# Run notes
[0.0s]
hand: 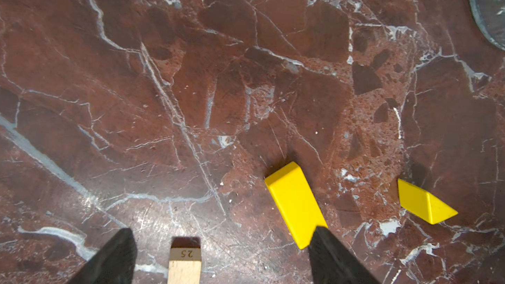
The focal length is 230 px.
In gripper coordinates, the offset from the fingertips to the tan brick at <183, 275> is 1 inch left, 4 inches down and 2 inches forward.
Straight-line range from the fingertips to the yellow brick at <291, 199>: 4 inches.
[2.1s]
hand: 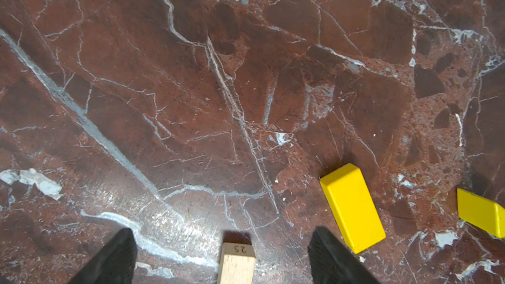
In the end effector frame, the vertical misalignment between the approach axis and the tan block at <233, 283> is 4 inches down.
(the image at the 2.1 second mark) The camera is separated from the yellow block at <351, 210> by 7 inches.
